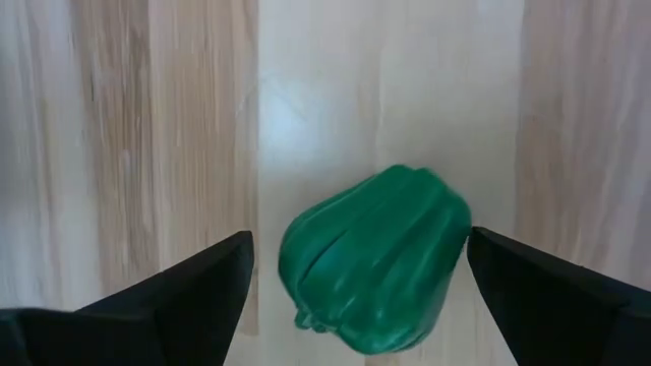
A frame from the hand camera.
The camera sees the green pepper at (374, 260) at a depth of 8.7 centimeters.
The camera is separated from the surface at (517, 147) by 11.0 centimeters.
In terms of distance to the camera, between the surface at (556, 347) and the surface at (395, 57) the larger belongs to the surface at (395, 57).
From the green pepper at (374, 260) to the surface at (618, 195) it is 8.7 centimeters.
